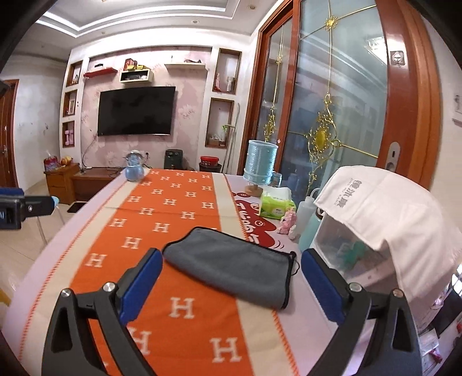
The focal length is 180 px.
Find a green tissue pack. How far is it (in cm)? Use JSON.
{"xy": [276, 200], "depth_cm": 65.0}
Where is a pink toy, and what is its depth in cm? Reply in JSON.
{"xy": [288, 221], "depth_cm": 54.1}
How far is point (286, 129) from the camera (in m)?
0.89
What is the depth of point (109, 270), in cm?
30.7
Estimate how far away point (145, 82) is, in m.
1.68
